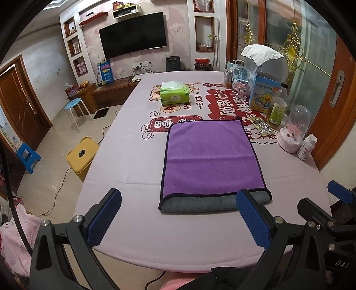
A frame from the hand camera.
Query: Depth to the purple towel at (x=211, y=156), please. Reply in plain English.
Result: The z-distance from the camera to the purple towel at (x=211, y=156) is 41.0 cm.
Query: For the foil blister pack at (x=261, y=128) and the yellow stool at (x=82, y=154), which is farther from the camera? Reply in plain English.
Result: Of the foil blister pack at (x=261, y=128) and the yellow stool at (x=82, y=154), the more distant from the viewpoint is the yellow stool.
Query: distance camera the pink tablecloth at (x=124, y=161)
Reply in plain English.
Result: The estimated depth of the pink tablecloth at (x=124, y=161) from the camera is 43.1 cm.
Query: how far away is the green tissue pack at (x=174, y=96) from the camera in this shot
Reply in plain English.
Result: The estimated depth of the green tissue pack at (x=174, y=96) from the camera is 59.3 cm.
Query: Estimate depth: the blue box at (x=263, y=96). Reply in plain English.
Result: The z-distance from the camera to the blue box at (x=263, y=96) is 49.2 cm.
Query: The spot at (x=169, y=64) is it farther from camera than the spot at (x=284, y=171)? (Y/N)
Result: Y
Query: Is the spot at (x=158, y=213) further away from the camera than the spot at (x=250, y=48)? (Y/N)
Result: N
